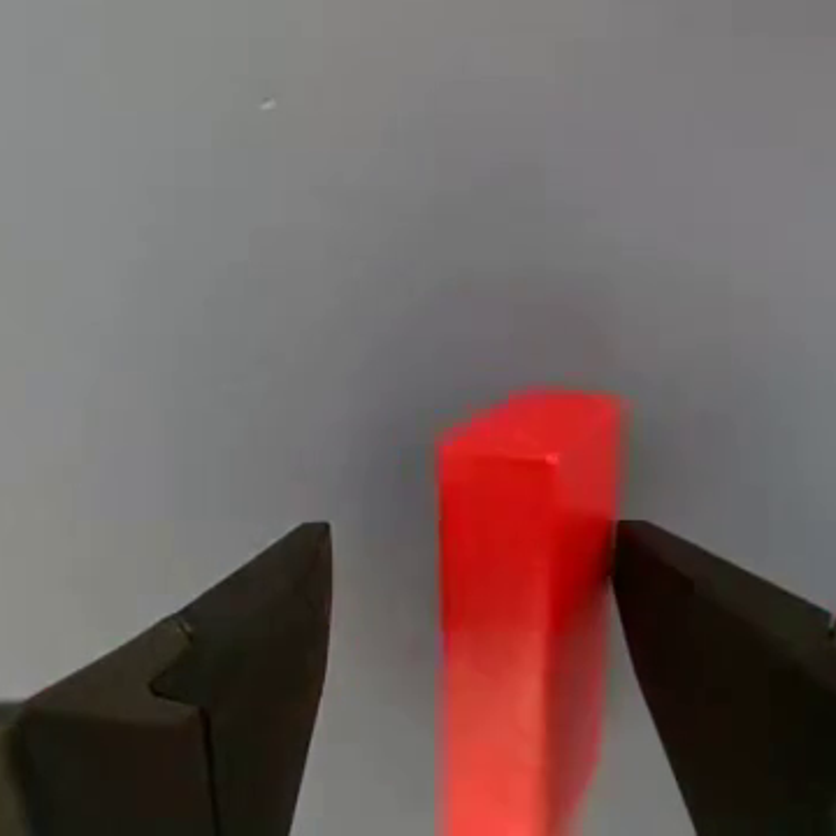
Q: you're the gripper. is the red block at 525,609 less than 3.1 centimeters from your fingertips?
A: Yes
